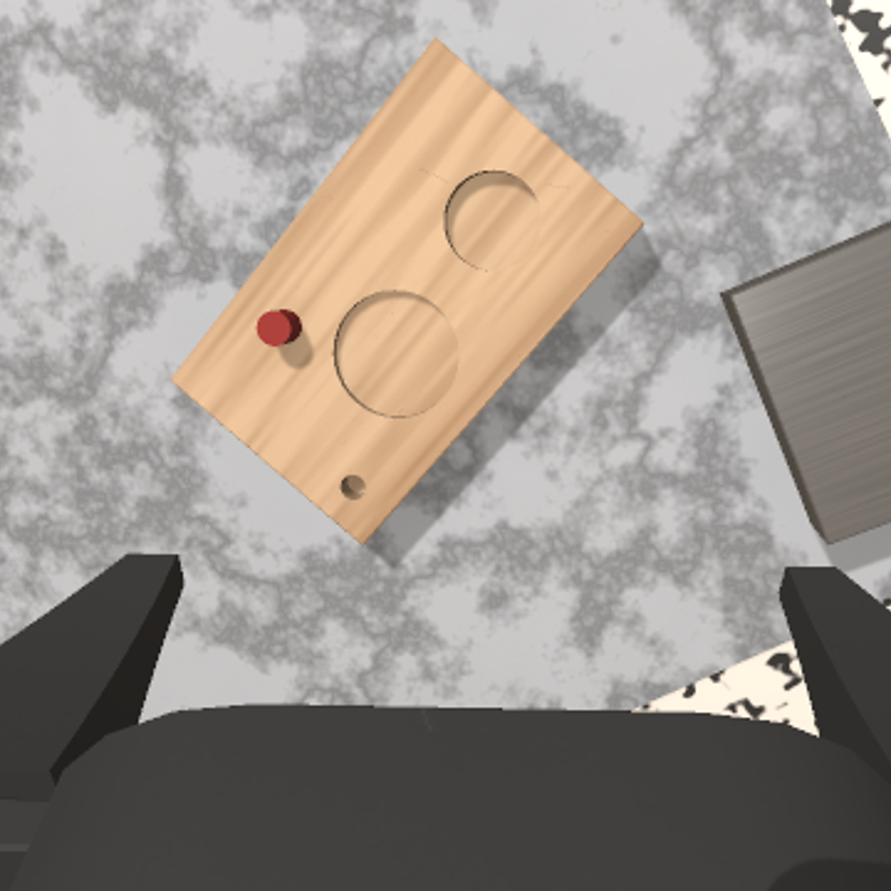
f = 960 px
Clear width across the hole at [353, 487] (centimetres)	0.7 cm
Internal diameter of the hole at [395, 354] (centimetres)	3.3 cm
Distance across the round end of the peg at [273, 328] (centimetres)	0.9 cm
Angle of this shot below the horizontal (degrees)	76°
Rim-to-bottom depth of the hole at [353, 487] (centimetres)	0.7 cm
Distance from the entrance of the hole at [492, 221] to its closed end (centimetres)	0.5 cm
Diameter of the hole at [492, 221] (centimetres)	2.5 cm
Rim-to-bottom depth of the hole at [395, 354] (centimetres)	0.3 cm
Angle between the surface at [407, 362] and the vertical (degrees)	90°
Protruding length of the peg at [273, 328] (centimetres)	1.0 cm
